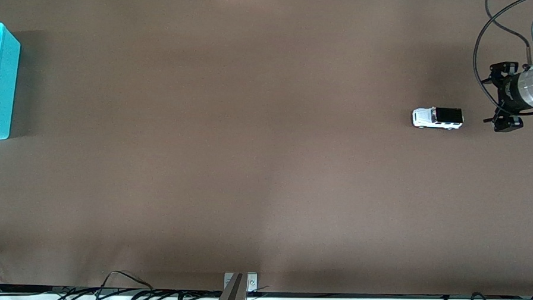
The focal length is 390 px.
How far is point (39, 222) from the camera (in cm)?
100.2
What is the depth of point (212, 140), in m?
1.075
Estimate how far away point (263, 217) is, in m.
1.008
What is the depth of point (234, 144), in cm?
107.0
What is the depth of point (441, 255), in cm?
97.9
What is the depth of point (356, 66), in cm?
114.1
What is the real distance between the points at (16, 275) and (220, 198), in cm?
53.5
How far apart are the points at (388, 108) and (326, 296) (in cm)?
52.5
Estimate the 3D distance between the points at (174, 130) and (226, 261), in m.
0.373
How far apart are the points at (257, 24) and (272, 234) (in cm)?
61.0
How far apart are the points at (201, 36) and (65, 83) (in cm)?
41.8
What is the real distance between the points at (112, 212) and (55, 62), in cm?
48.0
